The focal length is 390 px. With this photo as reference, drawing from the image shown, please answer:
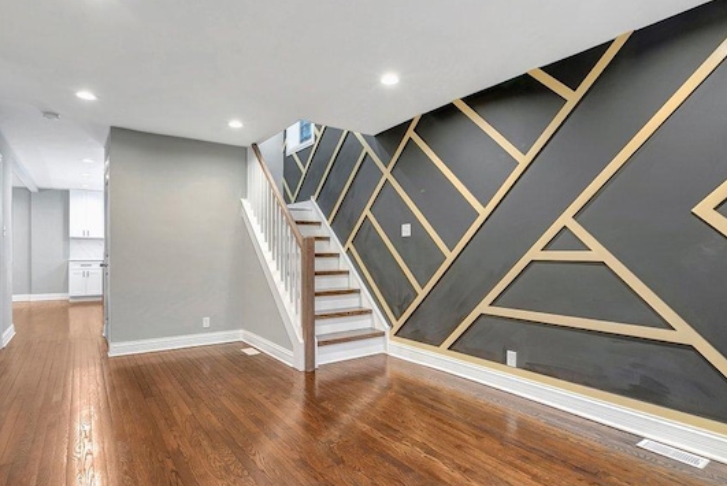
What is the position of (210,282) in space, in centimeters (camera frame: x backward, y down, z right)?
(-479, 48, -188)

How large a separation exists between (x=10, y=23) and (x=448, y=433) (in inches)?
142

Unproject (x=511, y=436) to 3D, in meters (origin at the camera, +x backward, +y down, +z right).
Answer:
(-2.42, 1.18, 0.90)

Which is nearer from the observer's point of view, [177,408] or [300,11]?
[300,11]

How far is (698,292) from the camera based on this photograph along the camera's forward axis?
7.34ft

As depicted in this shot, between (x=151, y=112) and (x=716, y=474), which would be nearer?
(x=716, y=474)

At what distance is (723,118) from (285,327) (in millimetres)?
3607

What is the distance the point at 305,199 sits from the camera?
603 centimetres

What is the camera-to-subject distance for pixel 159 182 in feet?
14.7

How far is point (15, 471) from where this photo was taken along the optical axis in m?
1.99

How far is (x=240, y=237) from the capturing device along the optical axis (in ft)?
16.4

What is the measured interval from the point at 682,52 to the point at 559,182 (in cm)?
97

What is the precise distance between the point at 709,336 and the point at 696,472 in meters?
0.71

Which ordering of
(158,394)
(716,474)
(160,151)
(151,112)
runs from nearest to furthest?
1. (716,474)
2. (158,394)
3. (151,112)
4. (160,151)

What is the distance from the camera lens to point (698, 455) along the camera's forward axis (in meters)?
2.17

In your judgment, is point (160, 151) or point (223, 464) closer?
point (223, 464)

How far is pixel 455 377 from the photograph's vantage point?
11.6 ft

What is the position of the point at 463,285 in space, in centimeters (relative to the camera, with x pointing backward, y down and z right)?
(-357, 38, 90)

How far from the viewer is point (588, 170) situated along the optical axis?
8.92 feet

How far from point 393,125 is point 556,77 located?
5.80 feet

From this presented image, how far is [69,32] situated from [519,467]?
3608mm

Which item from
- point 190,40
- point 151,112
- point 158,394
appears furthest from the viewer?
point 151,112

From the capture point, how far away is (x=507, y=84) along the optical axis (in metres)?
3.24
